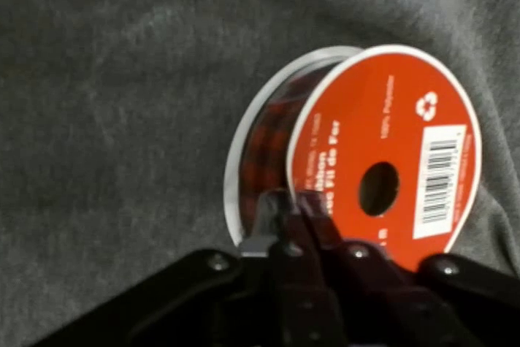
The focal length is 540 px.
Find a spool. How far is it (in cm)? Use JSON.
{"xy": [358, 132], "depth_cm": 16.3}
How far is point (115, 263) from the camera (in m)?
0.173
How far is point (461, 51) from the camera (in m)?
0.226
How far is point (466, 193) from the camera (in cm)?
19.1
